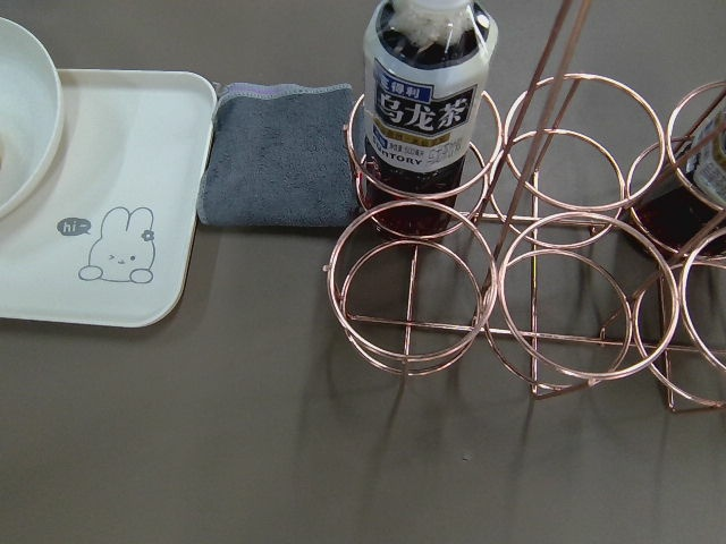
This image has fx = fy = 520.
Question: Quick one: depth of the spot at pixel (118, 19)?
(1) 480 mm
(2) 1030 mm
Answer: (1) 480 mm

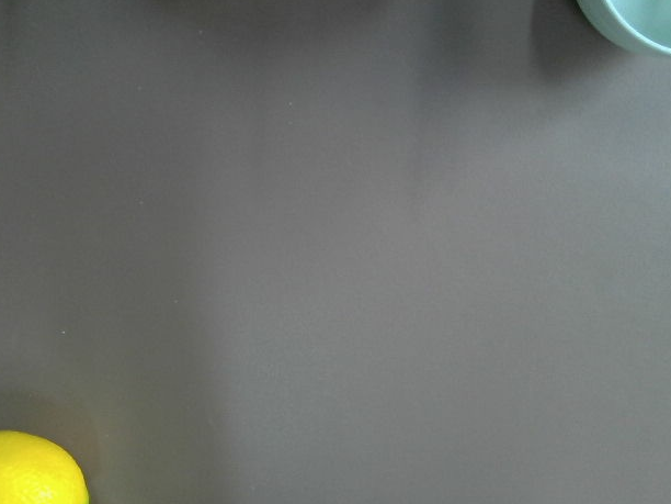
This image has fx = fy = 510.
Question: Quick one: depth of the spot at pixel (15, 182)?
(1) 179 mm
(2) 305 mm
Answer: (2) 305 mm

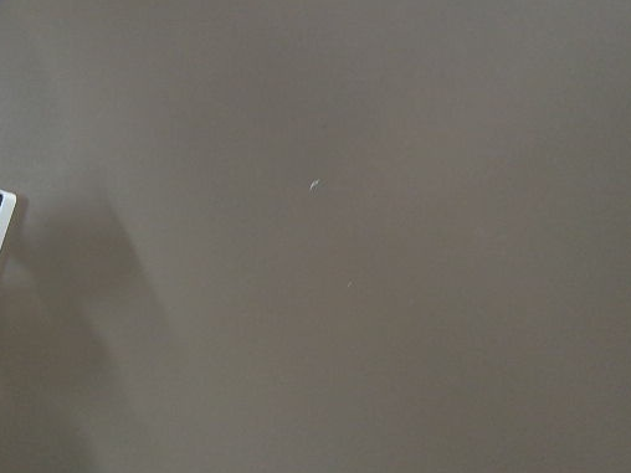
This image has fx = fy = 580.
Question: Quick one: depth of the spot at pixel (537, 150)?
(1) 393 mm
(2) 139 mm
(3) 234 mm
Answer: (1) 393 mm

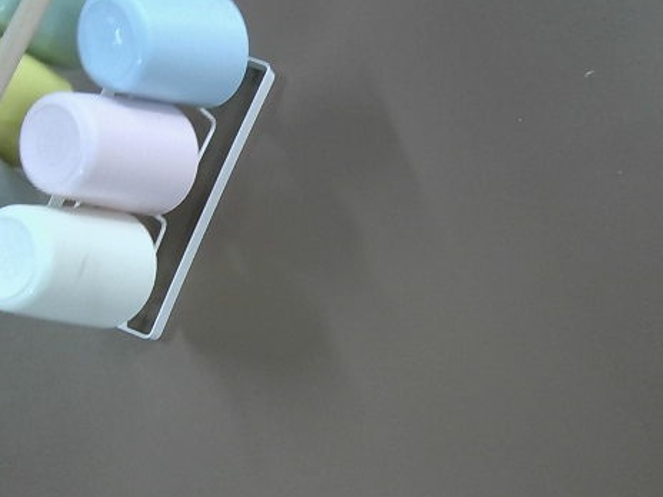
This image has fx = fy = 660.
Question: Quick one: depth of the spot at pixel (557, 423)?
(1) 421 mm
(2) 611 mm
(3) 289 mm
(4) 888 mm
Answer: (1) 421 mm

